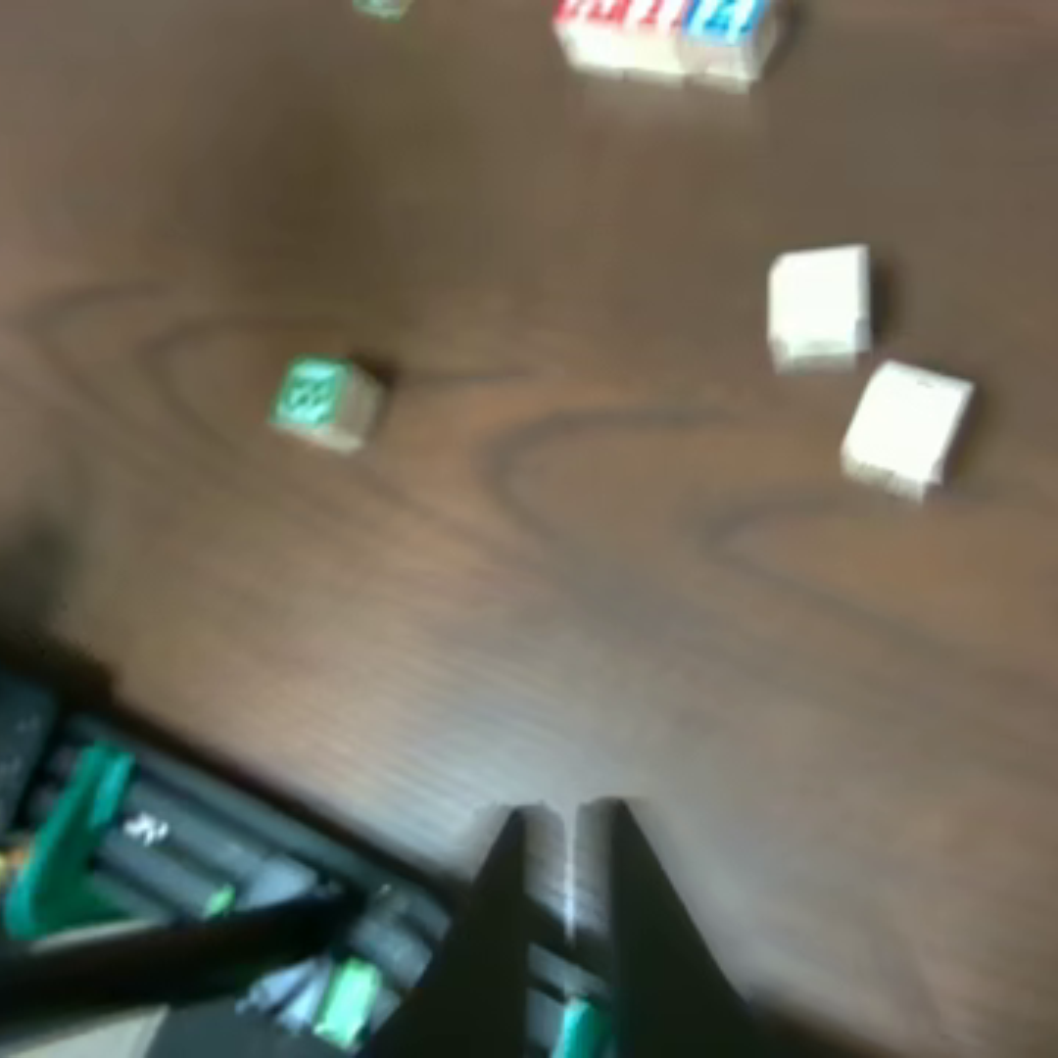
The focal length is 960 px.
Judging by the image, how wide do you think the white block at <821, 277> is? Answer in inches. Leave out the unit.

1.3

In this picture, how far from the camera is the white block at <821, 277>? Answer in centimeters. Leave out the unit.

34.4

